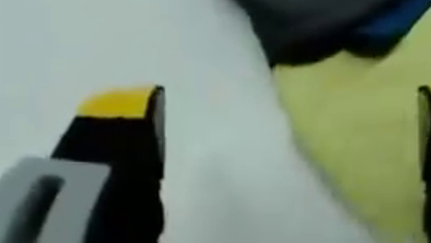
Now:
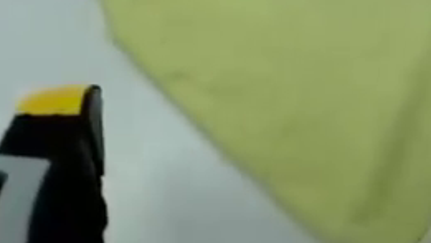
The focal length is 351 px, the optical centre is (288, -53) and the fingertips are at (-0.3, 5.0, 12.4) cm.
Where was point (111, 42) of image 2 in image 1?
[294, 148]
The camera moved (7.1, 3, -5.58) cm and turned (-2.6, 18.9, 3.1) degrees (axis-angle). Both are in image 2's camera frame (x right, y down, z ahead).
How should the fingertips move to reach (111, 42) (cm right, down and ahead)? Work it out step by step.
Same point in image 1: (294, 148)
Lens distortion: too large to triangulate
Depth by eye: about 18.8 cm
Right of the camera: about -10.8 cm
Down from the camera: about 5.7 cm
From the fingertips = (right, down, depth) - fingertips = (-10.8, 5.7, 18.8) - (-0.3, 5.0, 12.4) = (-10.5, 0.7, 6.4) cm
Would the fingertips close on that exact spot? no
